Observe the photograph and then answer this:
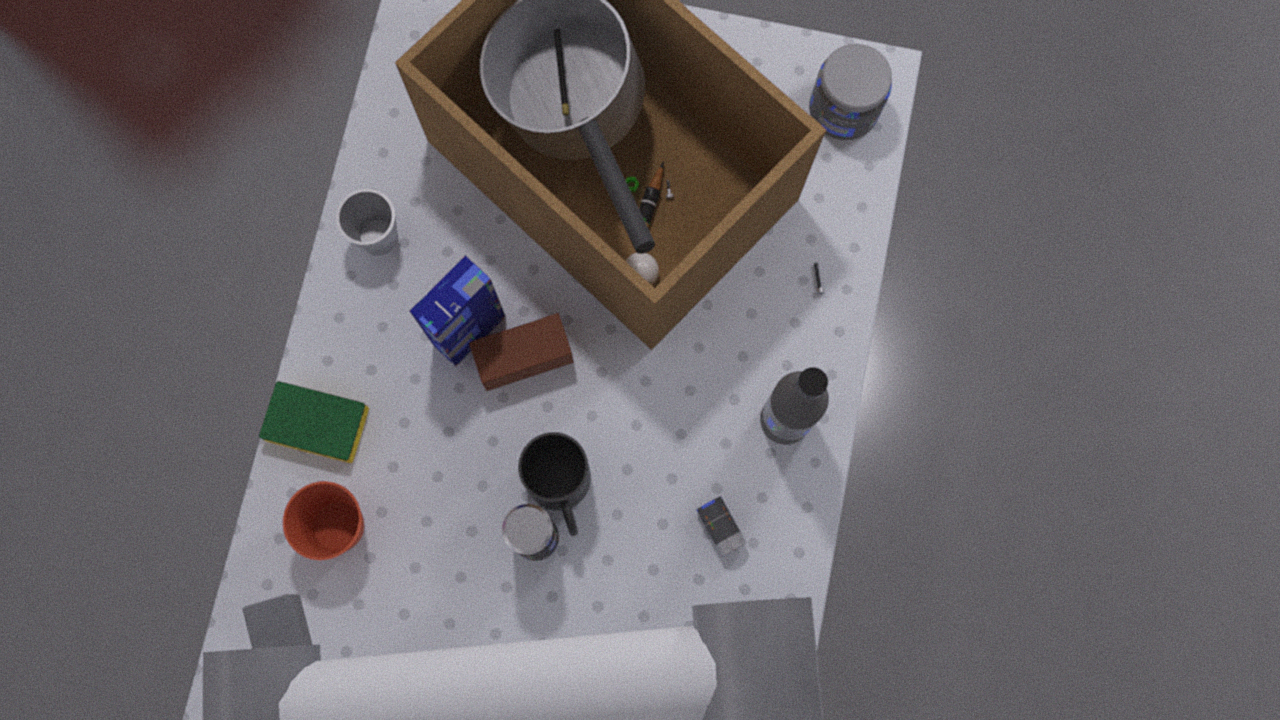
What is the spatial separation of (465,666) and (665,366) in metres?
0.727

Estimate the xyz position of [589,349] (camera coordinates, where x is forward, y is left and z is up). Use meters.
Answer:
(1.488, 0.060, 0.012)

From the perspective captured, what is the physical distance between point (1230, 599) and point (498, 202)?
148.0cm

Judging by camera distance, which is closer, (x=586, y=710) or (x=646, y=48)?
(x=586, y=710)

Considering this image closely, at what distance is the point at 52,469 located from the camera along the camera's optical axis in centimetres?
218.9

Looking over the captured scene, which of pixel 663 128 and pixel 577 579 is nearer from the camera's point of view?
pixel 577 579

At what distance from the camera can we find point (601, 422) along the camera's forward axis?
57.88 inches

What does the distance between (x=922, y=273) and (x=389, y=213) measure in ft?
3.717

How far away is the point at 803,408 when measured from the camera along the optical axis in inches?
51.14

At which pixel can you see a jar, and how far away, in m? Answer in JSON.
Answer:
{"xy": [851, 91], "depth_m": 1.456}

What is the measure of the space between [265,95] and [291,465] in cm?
111.3

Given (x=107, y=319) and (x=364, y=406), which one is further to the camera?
(x=107, y=319)

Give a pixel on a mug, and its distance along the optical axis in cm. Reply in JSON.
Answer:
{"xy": [555, 473], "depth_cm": 145.3}

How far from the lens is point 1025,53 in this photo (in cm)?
236.6

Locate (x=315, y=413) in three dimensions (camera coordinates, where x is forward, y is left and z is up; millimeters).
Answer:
(1441, 372, -61)

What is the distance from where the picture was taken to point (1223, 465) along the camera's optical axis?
2.205m

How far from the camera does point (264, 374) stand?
222.7 centimetres

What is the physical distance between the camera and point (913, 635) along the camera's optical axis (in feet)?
7.021

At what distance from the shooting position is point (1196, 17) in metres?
2.384
